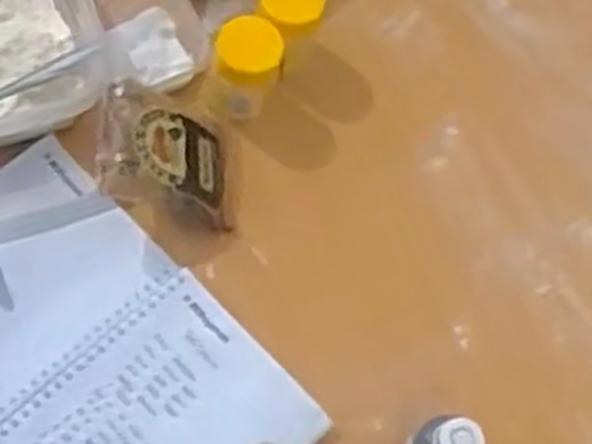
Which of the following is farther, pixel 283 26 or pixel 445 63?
pixel 445 63

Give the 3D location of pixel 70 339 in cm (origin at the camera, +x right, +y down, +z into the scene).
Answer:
(-13.8, 7.2, 62.9)

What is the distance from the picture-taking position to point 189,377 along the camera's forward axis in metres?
0.63

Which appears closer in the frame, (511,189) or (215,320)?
(215,320)

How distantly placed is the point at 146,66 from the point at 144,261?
0.14 meters

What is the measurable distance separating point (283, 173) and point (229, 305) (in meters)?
0.10

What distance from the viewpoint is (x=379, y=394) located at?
66.0 centimetres

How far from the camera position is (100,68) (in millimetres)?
666

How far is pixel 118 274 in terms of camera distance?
2.142 feet

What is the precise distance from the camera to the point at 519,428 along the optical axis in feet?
2.17

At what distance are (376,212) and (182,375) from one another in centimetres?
17.2

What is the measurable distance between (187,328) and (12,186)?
14.9 cm

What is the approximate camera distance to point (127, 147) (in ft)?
2.10

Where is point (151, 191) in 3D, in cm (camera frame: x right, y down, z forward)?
(-9.2, -1.9, 66.0)

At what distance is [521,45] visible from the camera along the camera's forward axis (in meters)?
0.78

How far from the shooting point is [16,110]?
2.107 feet

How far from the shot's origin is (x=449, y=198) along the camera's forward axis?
719 mm

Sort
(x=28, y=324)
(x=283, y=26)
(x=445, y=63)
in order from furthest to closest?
(x=445, y=63) > (x=283, y=26) > (x=28, y=324)

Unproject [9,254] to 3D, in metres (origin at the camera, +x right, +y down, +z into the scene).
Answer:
(-0.181, 0.021, 0.648)

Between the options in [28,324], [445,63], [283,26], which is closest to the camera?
[28,324]

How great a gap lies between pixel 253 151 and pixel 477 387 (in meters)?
0.21

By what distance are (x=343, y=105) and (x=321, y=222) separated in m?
0.09
